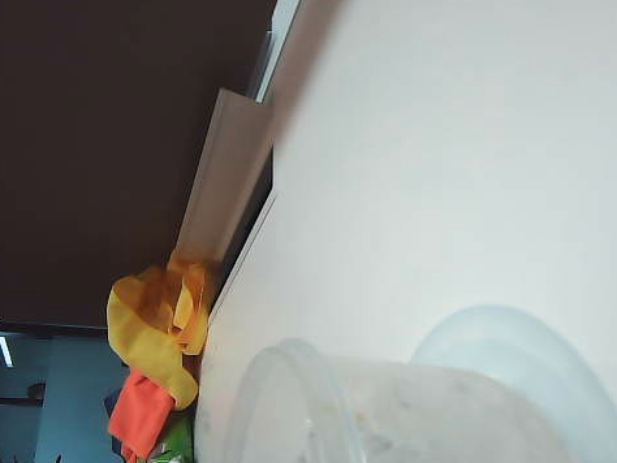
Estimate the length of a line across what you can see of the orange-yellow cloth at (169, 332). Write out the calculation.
Actual size ≈ 13.4 cm
Edge pixels: (109, 324), (204, 337)
Size in the image = √((204 - 109)² + (337 - 324)²) = 96 px
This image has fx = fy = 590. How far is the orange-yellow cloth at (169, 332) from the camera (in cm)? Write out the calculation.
Depth = focal length × actual size / size in the image = 590 × 13.4 / 96 = 82.4 cm
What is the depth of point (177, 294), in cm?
88.0
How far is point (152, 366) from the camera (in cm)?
83.7
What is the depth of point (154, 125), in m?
0.648
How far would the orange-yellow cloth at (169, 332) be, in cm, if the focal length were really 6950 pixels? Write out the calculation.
Depth = focal length × actual size / size in the image = 6950 × 13.4 / 96 = 970.1 cm
